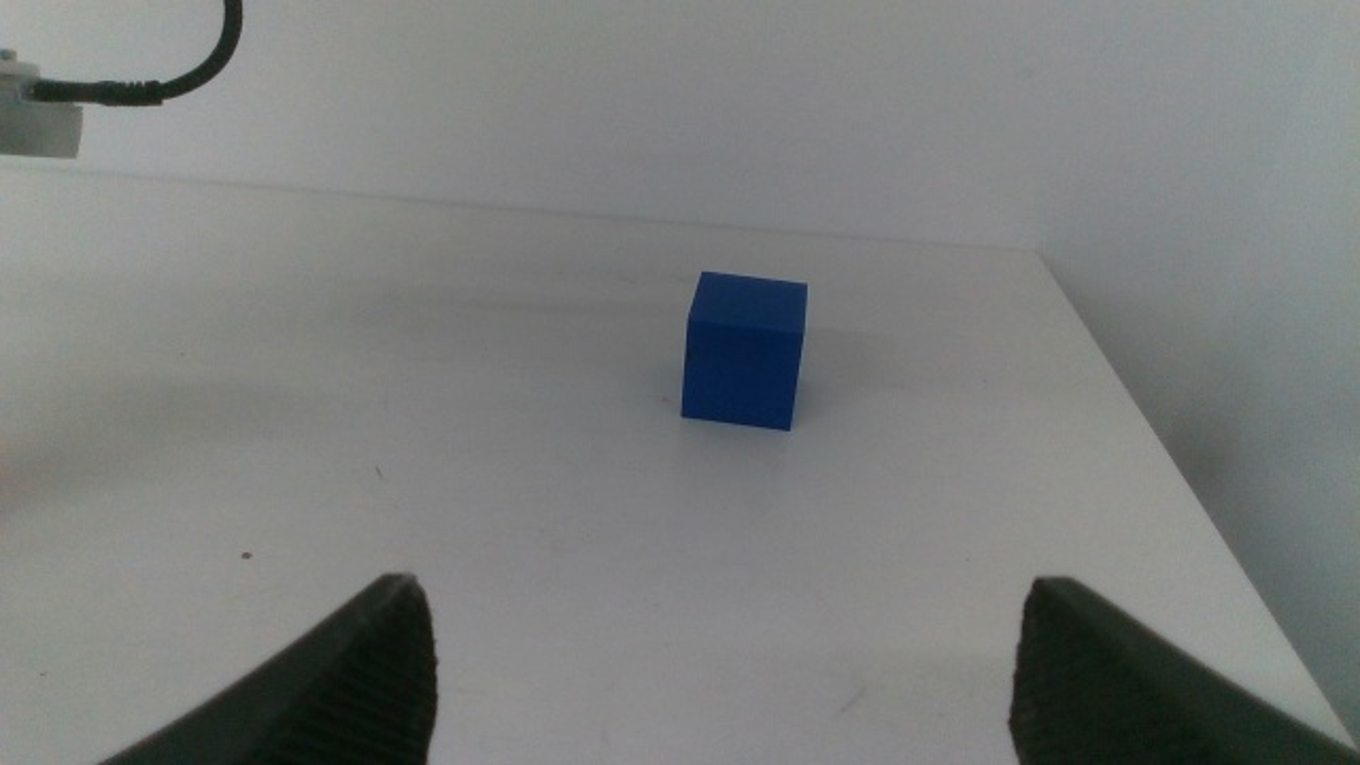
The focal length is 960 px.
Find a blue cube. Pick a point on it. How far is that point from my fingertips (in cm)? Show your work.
Where the fingertips would meet: at (733, 636), depth ~ 11.9 cm
Blue cube: at (749, 311), depth ~ 42.8 cm
Forward = object depth - fingertip depth = 42.8 - 11.9 = 30.9 cm
Right of the fingertips ~ 2.4 cm
Down from the fingertips ~ -6.2 cm
Distance = sqrt(forward**2 + right**2 + down**2) = sqrt(30.9**2 + 2.4**2 + (-6.2)**2) = 31.6 cm
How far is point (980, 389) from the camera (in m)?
0.48
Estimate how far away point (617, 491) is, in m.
0.39
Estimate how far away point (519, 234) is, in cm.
61.5
